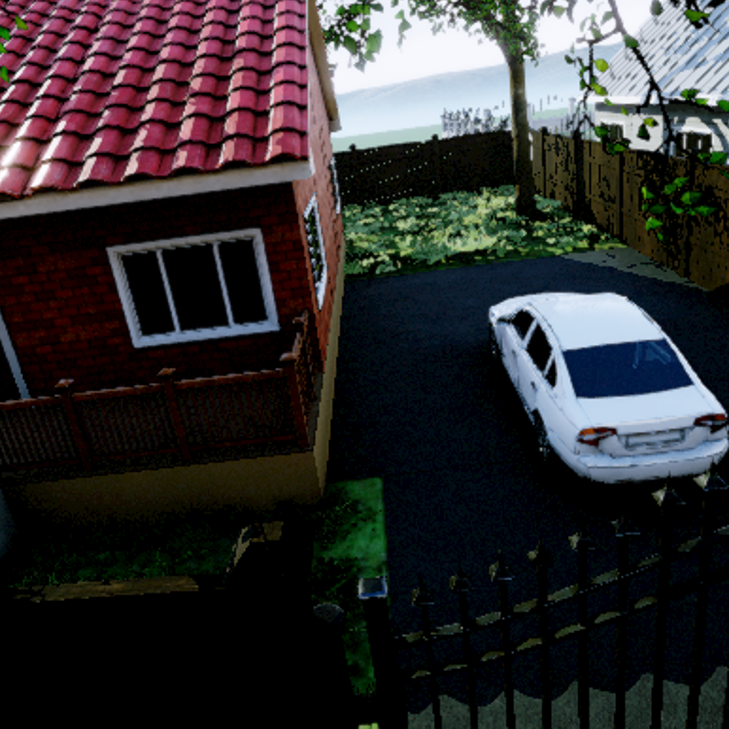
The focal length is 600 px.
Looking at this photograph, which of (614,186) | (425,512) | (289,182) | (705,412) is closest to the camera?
(705,412)

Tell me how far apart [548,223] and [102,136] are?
42.7 feet

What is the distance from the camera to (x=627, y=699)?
15.0 ft

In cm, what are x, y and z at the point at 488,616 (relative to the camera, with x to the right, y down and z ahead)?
(60, 120, 301)

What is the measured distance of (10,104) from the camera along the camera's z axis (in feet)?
25.8

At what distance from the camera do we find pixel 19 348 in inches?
326

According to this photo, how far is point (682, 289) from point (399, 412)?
264 inches

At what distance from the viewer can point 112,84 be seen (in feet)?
26.4

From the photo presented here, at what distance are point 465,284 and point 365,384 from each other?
5.06 m

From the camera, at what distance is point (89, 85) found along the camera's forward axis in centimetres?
790

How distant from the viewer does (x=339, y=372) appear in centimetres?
1012

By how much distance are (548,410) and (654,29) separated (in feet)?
56.7

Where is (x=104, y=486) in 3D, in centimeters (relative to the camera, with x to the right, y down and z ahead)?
(-286, 132, 682)

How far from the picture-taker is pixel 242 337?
27.0 ft

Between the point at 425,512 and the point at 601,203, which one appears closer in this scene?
the point at 425,512

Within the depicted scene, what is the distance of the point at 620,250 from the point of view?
14.5 metres

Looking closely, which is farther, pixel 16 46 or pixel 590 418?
pixel 16 46

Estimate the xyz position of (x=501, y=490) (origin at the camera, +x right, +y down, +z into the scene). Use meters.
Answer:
(1.52, 1.37, 6.82)

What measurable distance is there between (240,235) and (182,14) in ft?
13.5

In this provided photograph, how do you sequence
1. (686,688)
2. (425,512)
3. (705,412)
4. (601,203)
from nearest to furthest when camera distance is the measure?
1. (686,688)
2. (705,412)
3. (425,512)
4. (601,203)

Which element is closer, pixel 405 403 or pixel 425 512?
pixel 425 512

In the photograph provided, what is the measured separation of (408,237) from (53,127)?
1175cm

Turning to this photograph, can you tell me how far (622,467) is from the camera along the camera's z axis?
238 inches
